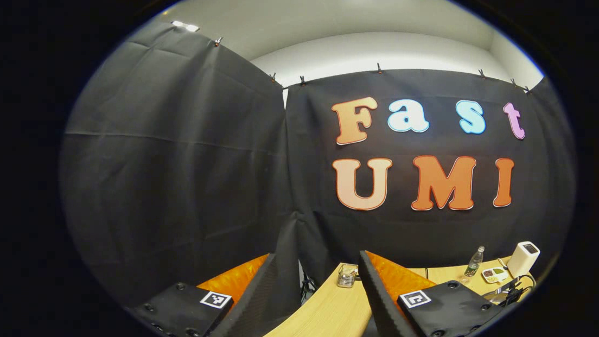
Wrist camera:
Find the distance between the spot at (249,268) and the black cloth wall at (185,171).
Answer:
About 21.5 inches
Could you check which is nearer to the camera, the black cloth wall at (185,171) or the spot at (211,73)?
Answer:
The black cloth wall at (185,171)
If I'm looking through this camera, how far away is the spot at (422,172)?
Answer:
About 25.9 inches
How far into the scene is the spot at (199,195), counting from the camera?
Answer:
About 21.9 inches
